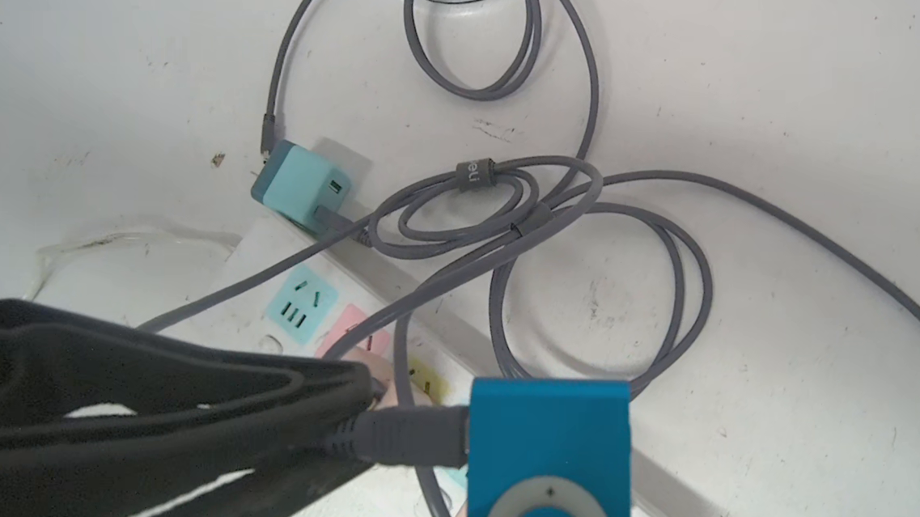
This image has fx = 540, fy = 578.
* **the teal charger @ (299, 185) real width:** 5.1 cm.
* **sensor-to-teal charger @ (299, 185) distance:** 33.3 cm.
